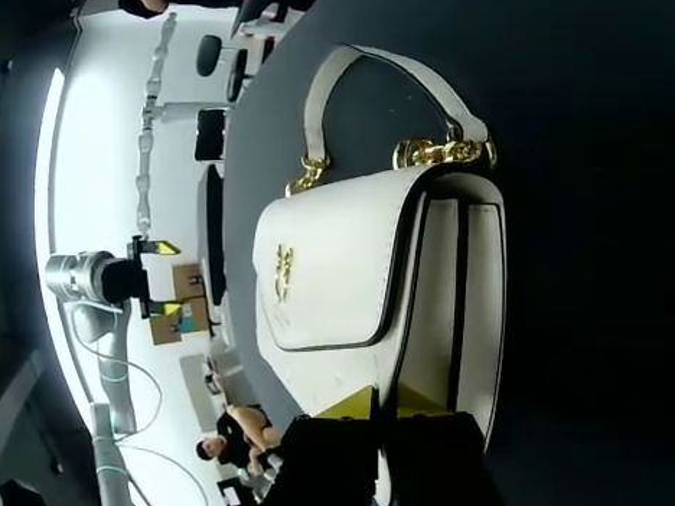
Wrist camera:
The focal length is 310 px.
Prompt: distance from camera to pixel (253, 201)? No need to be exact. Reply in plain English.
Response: As far as I can tell, pixel (253, 201) is 19 inches from the camera.

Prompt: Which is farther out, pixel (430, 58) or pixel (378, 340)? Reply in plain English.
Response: Of pixel (430, 58) and pixel (378, 340), the camera is farther from pixel (430, 58).

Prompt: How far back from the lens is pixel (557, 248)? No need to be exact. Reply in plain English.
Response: The range from the camera to pixel (557, 248) is 4 inches.

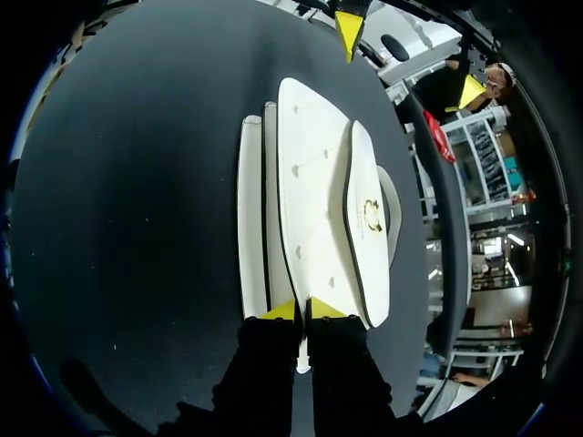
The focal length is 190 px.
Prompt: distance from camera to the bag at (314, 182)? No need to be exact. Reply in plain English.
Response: As far as I can tell, the bag at (314, 182) is 5 inches from the camera.

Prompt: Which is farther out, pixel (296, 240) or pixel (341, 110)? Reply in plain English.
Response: Of pixel (296, 240) and pixel (341, 110), the camera is farther from pixel (341, 110).

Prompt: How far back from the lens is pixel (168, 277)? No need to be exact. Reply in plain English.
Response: The range from the camera to pixel (168, 277) is 4 inches.

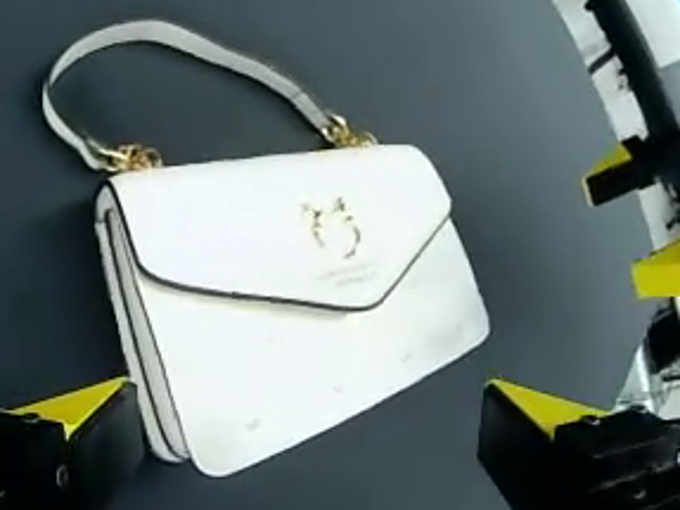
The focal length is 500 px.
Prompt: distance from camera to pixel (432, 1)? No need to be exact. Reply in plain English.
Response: As far as I can tell, pixel (432, 1) is 19 inches from the camera.

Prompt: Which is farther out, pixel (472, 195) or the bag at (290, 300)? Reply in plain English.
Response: Of pixel (472, 195) and the bag at (290, 300), the camera is farther from pixel (472, 195).

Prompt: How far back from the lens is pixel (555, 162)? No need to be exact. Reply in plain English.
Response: The range from the camera to pixel (555, 162) is 22 inches.

